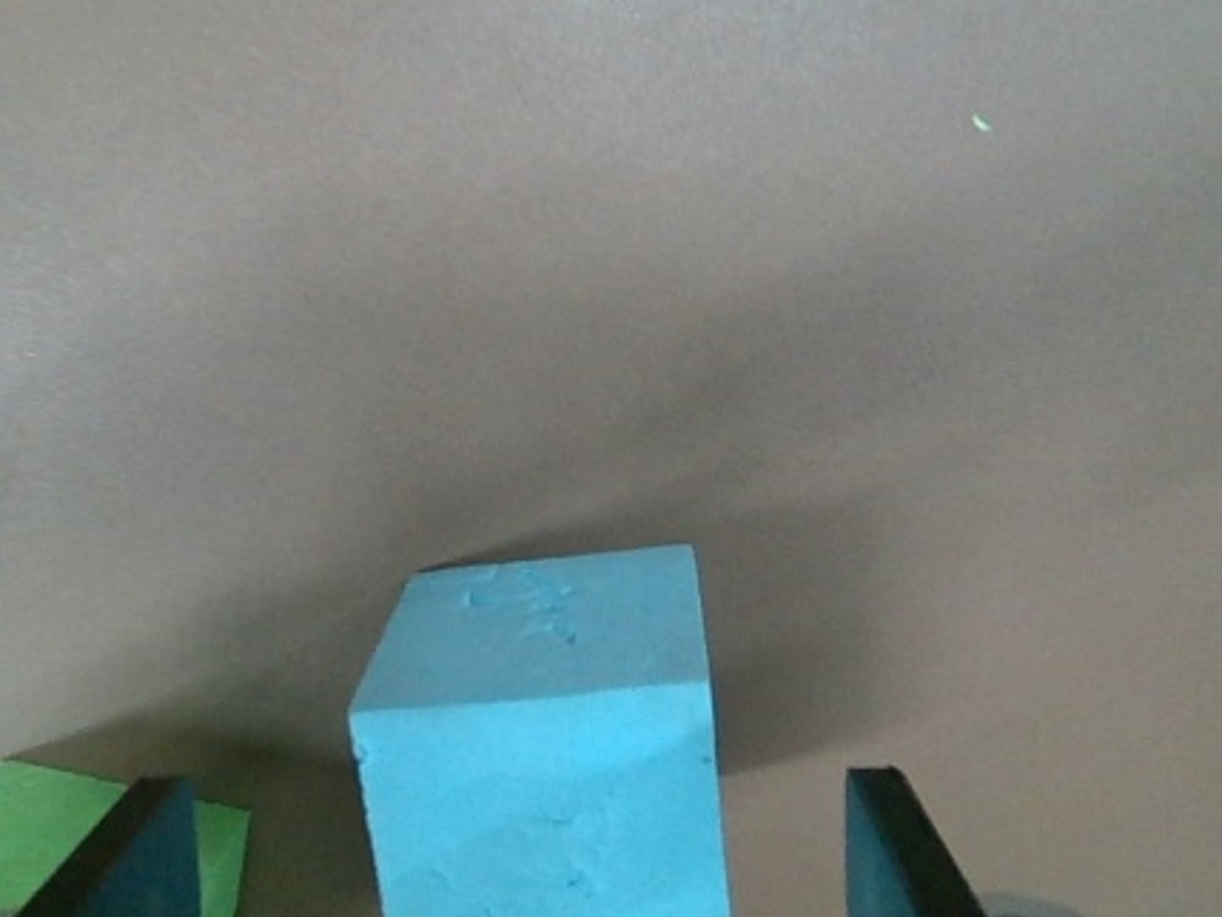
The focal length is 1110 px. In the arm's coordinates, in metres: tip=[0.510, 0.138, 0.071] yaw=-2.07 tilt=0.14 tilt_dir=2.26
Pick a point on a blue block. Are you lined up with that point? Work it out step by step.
Blue block: at (528, 719)
Spot straight below the gripper: (536, 711)
Error right in the picture ≈ -0.002 m
Error up in the picture ≈ -0.001 m
Picture right, in the arm's axes = (cos(yaw), sin(yaw)) = (cos(-2.07), sin(-2.07)) = (-0.479, -0.878)
Picture up, in the arm's axes = (-sin(yaw), cos(yaw)) = (0.878, -0.479)
Move = error right · picture right + error up · picture up = -0.002 · (-0.479, -0.878) + (-0.001) · (0.878, -0.479) = (0.000, 0.002) m
Goal = tip + move = (0.510, 0.138) + (0.000, 0.002) = (0.510, 0.140) m
Length of the move = √(0.000² + 0.002²) = 0.002 m
Lined up (within 0.02 m)? 0.002 < 0.02, so yes
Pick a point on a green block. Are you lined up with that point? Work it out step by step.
Green block: at (24, 818)
Spot straight below the gripper: (536, 711)
Error right in the picture ≈ -0.117 m
Error up in the picture ≈ -0.050 m
Picture right, in the arm's axes = (cos(yaw), sin(yaw)) = (cos(-2.07), sin(-2.07)) = (-0.479, -0.878)
Picture up, in the arm's axes = (-sin(yaw), cos(yaw)) = (0.878, -0.479)
Move = error right · picture right + error up · picture up = -0.117 · (-0.479, -0.878) + (-0.050) · (0.878, -0.479) = (0.012, 0.127) m
Goal = tip + move = (0.510, 0.138) + (0.012, 0.127) = (0.522, 0.265) m
Length of the move = √(0.012² + 0.127²) = 0.128 m
Lined up (within 0.02 m)? 0.128 ≥ 0.02, so no
